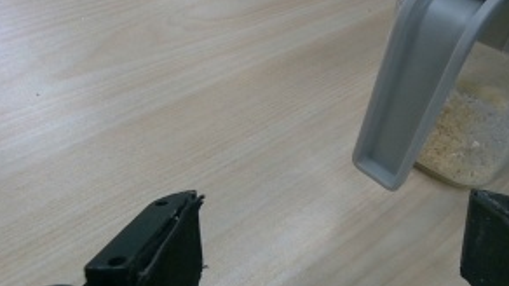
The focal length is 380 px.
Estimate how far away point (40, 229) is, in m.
0.144
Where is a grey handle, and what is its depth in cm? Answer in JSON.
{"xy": [445, 13], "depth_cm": 10.5}
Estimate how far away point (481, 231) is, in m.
0.089
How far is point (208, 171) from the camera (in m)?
0.168
